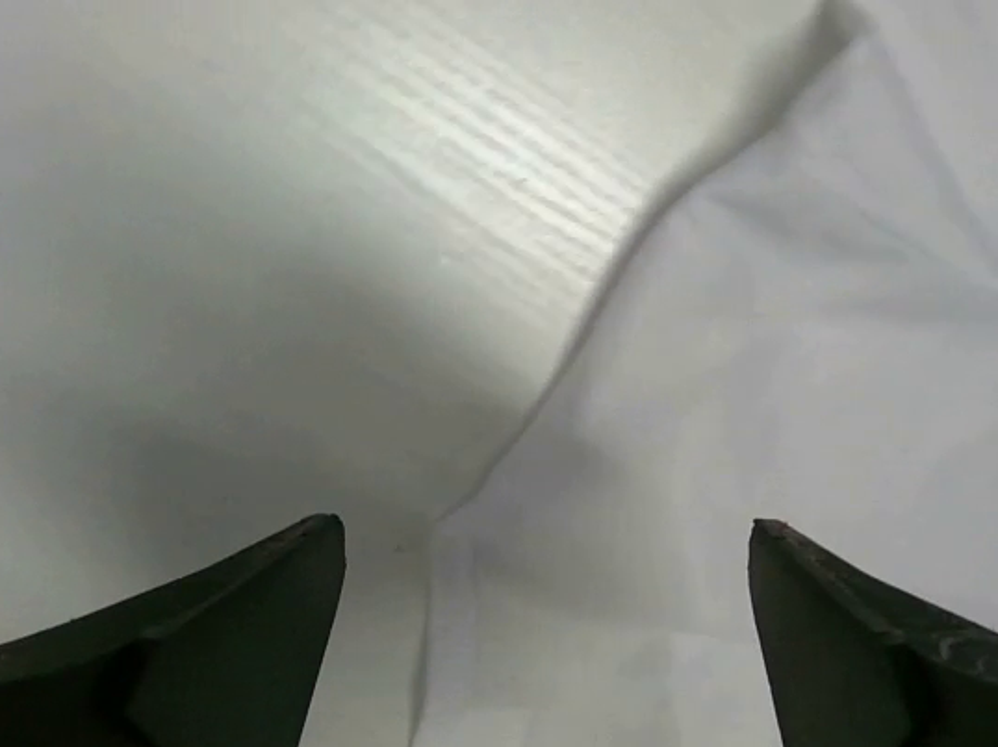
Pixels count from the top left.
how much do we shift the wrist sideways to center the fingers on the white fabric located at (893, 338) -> Estimate: 4.4 inches to the right.
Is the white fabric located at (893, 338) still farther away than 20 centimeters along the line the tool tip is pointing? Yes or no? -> No.
